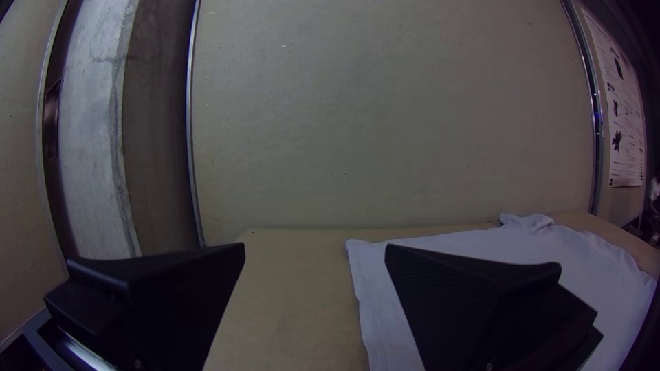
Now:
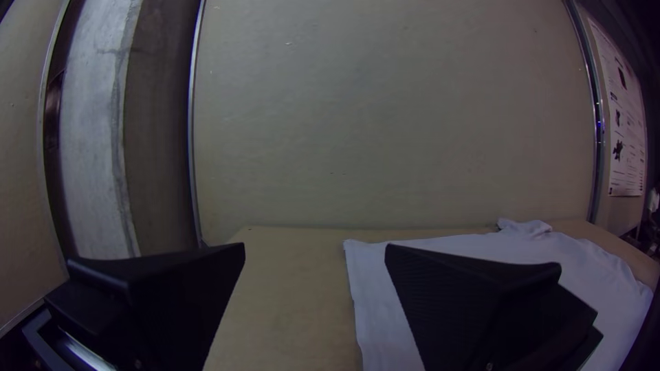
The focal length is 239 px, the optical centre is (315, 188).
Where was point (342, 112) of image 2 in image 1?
[339, 112]
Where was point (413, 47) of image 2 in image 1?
[408, 45]
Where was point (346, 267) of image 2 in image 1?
[349, 267]
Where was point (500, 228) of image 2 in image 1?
[503, 223]
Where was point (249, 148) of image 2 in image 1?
[249, 152]
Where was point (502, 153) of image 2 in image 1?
[501, 148]
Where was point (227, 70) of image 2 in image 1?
[223, 74]
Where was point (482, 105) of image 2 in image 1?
[479, 100]
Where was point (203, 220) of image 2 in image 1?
[205, 225]
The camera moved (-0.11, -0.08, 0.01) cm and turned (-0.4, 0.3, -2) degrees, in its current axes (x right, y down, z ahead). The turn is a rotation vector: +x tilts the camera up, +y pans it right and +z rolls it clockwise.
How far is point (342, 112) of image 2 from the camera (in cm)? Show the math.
In image 1: (339, 112)
Lens distortion: small
Corrected for the turn = (339, 112) rotated by (0.4, -0.3, 2) degrees = (340, 111)
Disparity in x = 340 − 342 = -2 px, too small to triangulate
Depth by eye ≈ 53.6 cm
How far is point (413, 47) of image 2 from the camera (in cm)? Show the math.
In image 1: (408, 45)
Lens distortion: too large to triangulate
Depth by eye ≈ 48.1 cm
